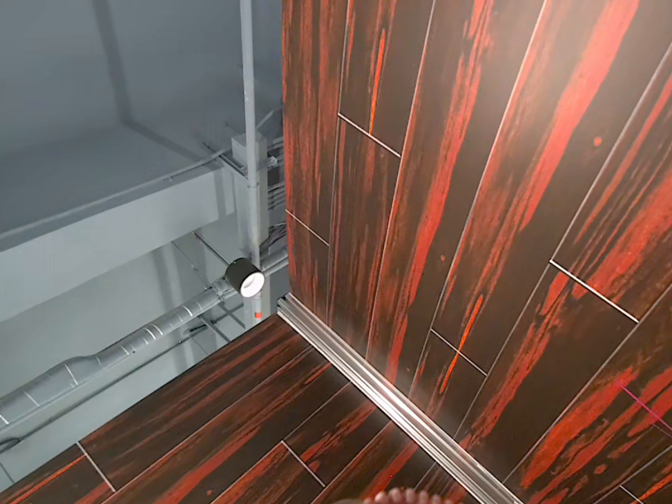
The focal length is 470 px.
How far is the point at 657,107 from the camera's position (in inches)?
14.54

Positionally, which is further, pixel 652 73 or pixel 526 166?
pixel 526 166

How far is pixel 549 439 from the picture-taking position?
61.4 cm

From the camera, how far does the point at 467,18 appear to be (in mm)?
471

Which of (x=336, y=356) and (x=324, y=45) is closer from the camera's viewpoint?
(x=324, y=45)

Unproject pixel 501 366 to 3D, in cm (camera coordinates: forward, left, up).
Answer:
(62.8, -24.1, -15.6)

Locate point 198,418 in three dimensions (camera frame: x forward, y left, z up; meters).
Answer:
(0.835, 0.232, -0.277)

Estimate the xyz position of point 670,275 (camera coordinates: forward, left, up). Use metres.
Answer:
(0.405, -0.326, -0.020)

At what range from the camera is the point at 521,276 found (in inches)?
21.20

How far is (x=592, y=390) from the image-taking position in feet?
1.72

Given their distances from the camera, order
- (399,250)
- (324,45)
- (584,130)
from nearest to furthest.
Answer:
(584,130) < (324,45) < (399,250)

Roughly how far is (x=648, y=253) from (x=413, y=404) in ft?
1.75

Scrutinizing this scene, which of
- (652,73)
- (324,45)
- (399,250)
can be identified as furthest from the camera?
(399,250)

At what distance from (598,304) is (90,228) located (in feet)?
7.53

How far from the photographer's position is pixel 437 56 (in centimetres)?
51.2

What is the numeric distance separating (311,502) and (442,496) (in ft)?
0.75

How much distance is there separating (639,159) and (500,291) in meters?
0.23

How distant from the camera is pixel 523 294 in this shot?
546mm

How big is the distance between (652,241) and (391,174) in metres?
0.33

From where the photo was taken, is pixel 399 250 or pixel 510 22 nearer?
pixel 510 22

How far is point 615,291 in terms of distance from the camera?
45.3 cm

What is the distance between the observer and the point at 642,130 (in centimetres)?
38.3

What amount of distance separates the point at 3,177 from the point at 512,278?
2498 mm
